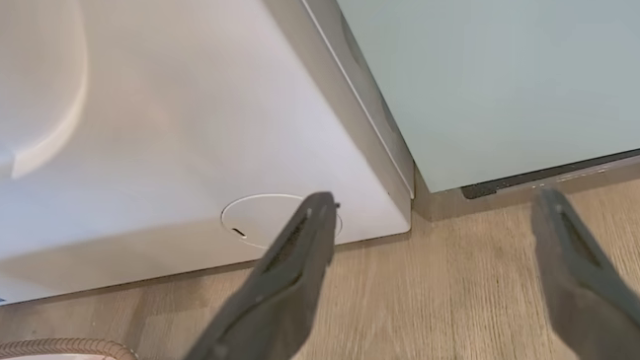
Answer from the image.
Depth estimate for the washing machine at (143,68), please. 0.326 m
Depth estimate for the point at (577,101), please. 0.325 m
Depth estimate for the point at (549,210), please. 0.089 m
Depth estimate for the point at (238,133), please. 0.375 m
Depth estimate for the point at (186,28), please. 0.293 m
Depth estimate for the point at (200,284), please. 0.615 m
